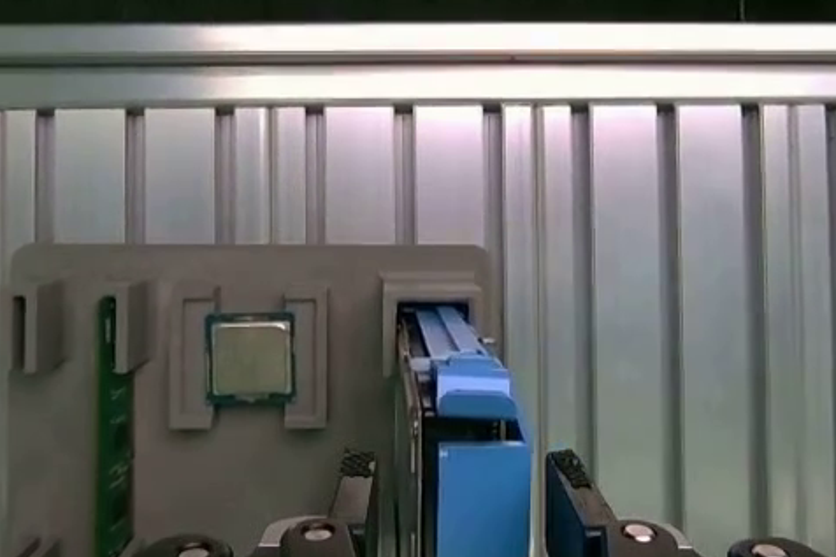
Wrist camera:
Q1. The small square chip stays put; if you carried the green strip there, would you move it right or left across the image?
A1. right

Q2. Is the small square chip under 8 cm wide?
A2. yes

